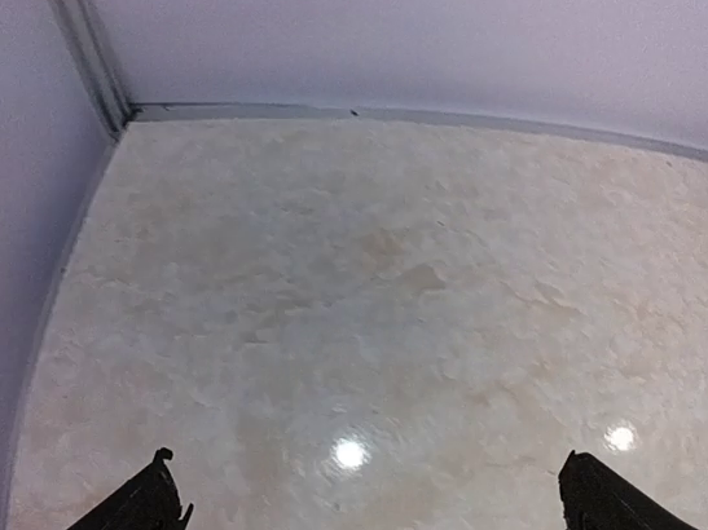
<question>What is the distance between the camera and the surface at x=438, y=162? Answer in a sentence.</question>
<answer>In camera coordinates, the surface at x=438, y=162 has a depth of 0.439 metres.</answer>
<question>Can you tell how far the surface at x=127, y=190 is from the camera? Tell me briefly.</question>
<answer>The depth of the surface at x=127, y=190 is 0.420 metres.</answer>
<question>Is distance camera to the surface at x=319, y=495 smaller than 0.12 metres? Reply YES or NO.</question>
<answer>NO.</answer>
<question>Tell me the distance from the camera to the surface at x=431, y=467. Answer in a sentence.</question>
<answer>The z-distance from the camera to the surface at x=431, y=467 is 0.298 metres.</answer>
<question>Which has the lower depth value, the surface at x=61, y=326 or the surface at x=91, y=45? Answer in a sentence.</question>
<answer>Between the surface at x=61, y=326 and the surface at x=91, y=45, the one more in the foreground is the surface at x=61, y=326.</answer>
